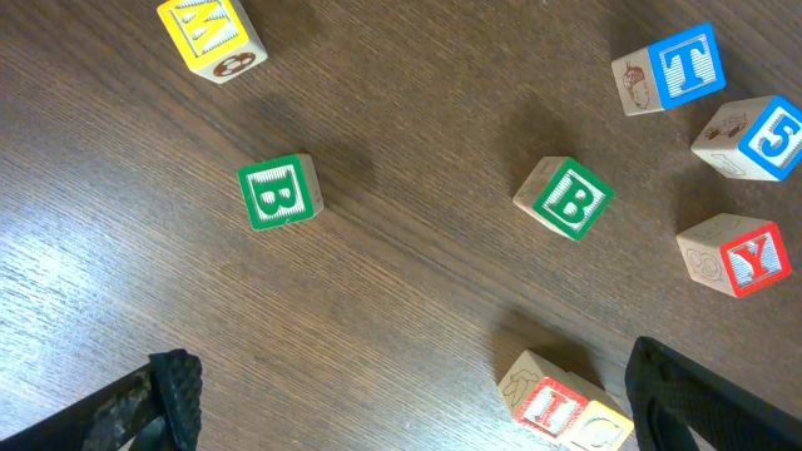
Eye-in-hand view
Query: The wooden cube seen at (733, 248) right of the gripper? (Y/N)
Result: Y
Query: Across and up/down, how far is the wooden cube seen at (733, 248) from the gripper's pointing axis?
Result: right: 16.5 cm, down: 2.6 cm
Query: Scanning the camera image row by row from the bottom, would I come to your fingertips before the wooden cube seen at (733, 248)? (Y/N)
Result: Y
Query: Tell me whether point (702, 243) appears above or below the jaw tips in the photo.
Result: above
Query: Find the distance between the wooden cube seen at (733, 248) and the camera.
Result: around 19.9 cm
